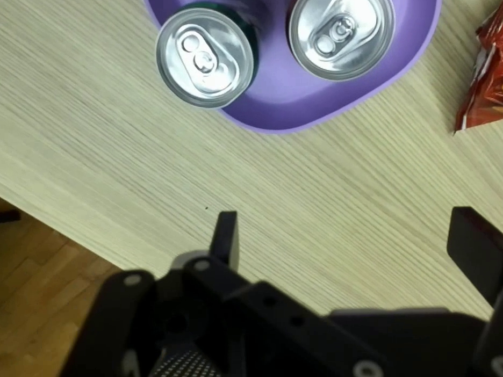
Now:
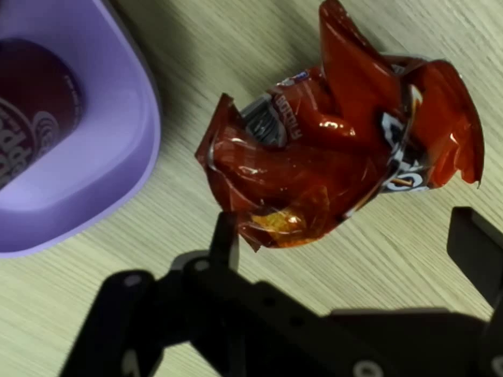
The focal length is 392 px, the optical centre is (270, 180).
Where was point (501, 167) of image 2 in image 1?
out of view
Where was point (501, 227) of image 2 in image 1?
out of view
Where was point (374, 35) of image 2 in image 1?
out of view
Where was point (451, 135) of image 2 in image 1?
out of view
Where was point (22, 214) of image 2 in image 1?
[279, 106]
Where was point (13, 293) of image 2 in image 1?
[242, 179]
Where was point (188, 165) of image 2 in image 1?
[417, 63]
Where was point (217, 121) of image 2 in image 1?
out of view
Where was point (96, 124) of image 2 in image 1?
hidden
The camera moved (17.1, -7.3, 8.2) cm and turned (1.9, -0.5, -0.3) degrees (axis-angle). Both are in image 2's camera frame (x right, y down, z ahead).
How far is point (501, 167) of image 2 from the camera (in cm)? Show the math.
Match in image 1: out of view, so can't triangulate
Depth ≈ 22.6 cm
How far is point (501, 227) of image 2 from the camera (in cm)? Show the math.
Match in image 1: out of view, so can't triangulate
Depth ≈ 24.6 cm
